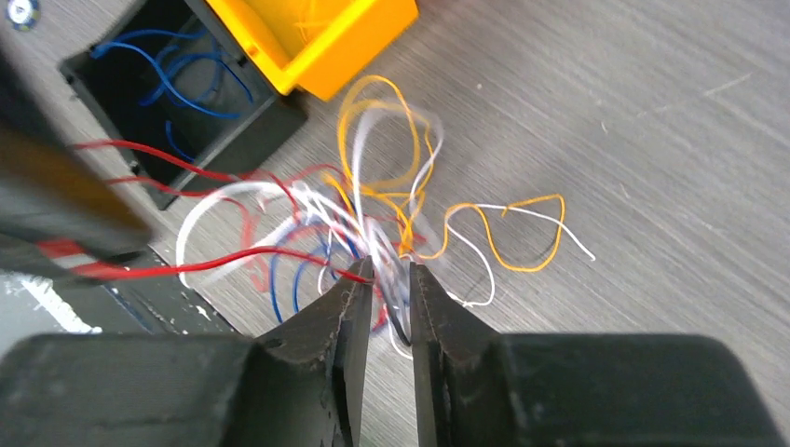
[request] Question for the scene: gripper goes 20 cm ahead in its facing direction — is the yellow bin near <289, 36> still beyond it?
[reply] Yes
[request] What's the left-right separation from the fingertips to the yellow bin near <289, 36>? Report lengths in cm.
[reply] Left: 8.9 cm
